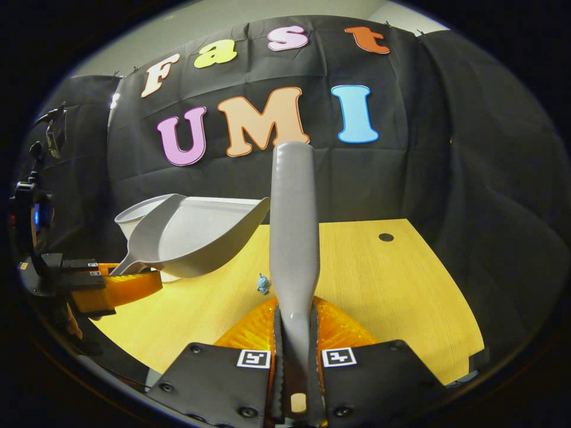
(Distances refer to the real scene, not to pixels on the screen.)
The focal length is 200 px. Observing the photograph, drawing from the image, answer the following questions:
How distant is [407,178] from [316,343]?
0.83 meters

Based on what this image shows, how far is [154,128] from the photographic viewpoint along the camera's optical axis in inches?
26.19

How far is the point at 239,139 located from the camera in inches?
26.92

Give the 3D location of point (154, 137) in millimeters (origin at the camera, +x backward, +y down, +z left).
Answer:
(-681, -422, 631)

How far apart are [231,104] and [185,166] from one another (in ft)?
1.17

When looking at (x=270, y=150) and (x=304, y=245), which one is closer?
(x=304, y=245)

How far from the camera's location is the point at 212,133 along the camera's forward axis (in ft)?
2.23

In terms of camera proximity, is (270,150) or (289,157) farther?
(270,150)

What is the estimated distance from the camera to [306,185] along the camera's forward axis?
125 mm

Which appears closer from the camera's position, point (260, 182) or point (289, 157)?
point (289, 157)

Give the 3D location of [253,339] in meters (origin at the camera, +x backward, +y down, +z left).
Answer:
(-0.078, 0.074, 0.018)

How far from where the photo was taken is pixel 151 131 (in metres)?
0.67

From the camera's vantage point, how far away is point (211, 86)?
23.91 inches

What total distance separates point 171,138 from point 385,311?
1.03 meters

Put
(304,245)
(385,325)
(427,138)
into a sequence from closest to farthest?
(304,245) < (385,325) < (427,138)

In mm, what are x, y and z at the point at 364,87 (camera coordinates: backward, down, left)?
(-565, -594, -312)

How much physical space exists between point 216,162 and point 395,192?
76.6 centimetres

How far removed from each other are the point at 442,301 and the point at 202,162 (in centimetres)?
96.1

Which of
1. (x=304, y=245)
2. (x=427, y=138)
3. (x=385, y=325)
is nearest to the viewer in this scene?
(x=304, y=245)

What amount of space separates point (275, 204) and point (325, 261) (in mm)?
435

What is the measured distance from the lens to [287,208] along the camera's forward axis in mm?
120

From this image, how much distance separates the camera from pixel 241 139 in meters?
0.68

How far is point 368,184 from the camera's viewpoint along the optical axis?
0.71 metres
